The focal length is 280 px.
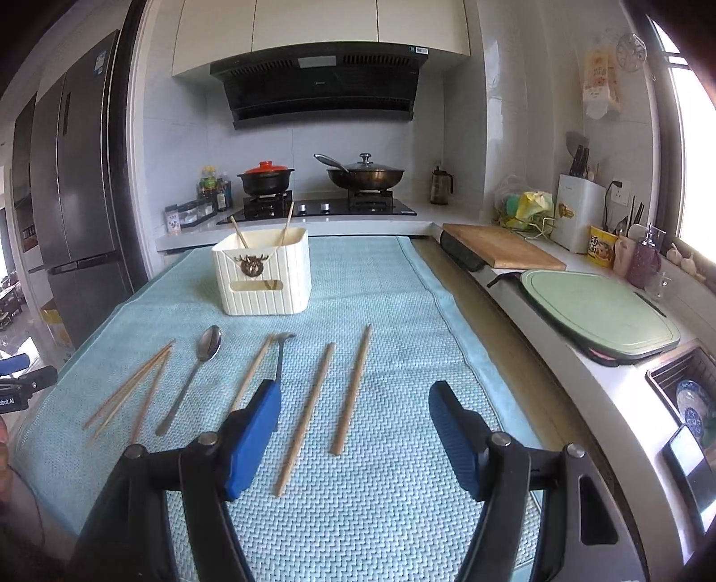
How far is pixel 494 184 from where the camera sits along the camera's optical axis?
86.9 centimetres

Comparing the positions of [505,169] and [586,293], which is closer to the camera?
[586,293]

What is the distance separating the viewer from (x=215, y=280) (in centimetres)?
61.8

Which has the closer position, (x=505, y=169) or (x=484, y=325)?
(x=484, y=325)

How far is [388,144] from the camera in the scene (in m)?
1.229

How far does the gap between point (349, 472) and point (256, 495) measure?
0.302ft

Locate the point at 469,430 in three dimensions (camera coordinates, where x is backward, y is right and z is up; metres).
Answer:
(-0.078, 0.038, -0.039)

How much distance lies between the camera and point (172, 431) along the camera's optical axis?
0.819 ft

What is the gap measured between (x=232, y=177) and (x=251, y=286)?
116.9cm

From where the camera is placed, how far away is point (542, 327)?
12.97 inches

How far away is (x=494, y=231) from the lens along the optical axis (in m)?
0.709

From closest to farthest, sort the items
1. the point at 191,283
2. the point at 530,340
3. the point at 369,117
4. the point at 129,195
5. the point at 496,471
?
the point at 496,471 < the point at 530,340 < the point at 191,283 < the point at 129,195 < the point at 369,117

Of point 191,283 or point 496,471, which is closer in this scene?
point 496,471

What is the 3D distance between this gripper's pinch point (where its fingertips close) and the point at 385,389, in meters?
0.205

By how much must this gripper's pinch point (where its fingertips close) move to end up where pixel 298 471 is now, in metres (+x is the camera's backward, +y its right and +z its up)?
(-0.099, -0.054, -0.119)

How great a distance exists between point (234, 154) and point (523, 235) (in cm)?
141.0

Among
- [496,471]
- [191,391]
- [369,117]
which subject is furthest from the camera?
[369,117]

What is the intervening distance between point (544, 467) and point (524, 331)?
386 millimetres

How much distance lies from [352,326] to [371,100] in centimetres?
116.3

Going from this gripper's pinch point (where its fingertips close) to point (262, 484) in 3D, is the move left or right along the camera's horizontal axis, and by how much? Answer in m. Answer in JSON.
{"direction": "left", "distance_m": 0.088}

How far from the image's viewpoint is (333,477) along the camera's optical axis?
0.224 metres

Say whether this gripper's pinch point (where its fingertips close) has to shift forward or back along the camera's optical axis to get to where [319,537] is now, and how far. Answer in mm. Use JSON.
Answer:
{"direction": "forward", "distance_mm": 39}

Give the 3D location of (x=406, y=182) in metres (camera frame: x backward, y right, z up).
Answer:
(-1.331, 0.280, 0.673)

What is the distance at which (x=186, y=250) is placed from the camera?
2.915 feet

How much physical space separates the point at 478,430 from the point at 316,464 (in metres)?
0.210

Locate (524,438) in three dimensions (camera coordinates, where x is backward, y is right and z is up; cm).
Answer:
(-24.1, 19.3, -14.5)

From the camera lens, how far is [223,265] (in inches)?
16.68
